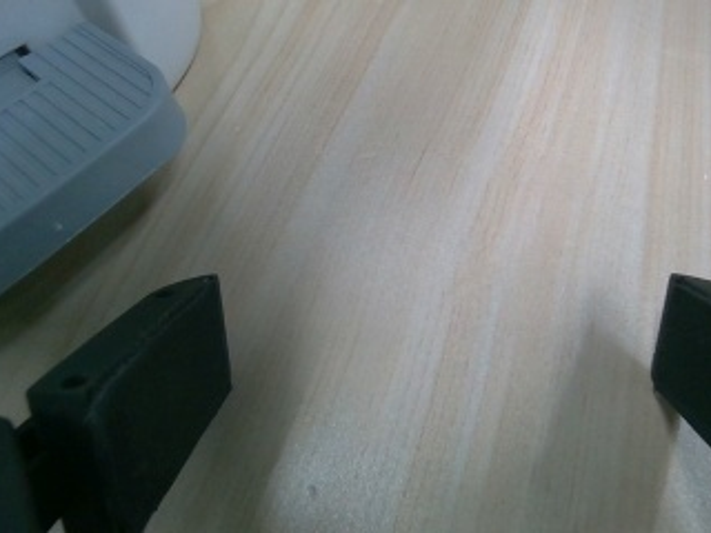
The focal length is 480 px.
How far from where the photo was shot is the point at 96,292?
0.114 meters

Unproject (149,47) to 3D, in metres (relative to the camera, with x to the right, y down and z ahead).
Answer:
(-0.050, -0.054, 0.122)

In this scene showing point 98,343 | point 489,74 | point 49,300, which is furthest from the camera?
point 489,74

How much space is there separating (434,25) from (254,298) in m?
0.105

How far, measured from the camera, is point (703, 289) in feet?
0.239

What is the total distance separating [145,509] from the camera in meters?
0.065

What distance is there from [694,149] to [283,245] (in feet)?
0.365

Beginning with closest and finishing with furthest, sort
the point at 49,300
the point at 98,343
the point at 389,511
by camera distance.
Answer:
the point at 98,343 < the point at 389,511 < the point at 49,300

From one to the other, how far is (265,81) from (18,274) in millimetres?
85

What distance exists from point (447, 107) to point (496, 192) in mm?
31

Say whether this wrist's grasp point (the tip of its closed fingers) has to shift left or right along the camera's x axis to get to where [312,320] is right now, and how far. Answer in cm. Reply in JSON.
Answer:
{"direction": "left", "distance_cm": 2.8}

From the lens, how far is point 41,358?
10.7 cm

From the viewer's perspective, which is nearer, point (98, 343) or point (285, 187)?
point (98, 343)

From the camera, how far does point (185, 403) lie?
0.244 ft

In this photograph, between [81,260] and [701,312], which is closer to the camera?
[701,312]

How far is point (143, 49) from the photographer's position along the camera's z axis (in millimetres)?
119

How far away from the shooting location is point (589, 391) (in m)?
0.095

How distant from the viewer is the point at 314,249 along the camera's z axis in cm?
11.5

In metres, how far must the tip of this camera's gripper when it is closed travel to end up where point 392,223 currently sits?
0.021

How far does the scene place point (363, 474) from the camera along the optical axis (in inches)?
3.59

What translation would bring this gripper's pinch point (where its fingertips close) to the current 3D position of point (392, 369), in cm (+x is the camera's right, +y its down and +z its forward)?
(-1.1, 1.5, -1.1)

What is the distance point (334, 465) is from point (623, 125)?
0.378 feet

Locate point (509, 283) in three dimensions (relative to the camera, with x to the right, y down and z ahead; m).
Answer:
(0.035, 0.004, 0.107)

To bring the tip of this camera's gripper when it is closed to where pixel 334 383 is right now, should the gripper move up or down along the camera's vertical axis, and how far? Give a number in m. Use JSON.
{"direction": "down", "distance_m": 0.018}

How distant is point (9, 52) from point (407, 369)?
10.6 centimetres

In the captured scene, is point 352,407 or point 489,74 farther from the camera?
point 489,74

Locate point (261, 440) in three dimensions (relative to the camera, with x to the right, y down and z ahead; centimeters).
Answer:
(-1.8, 3.4, 9.6)
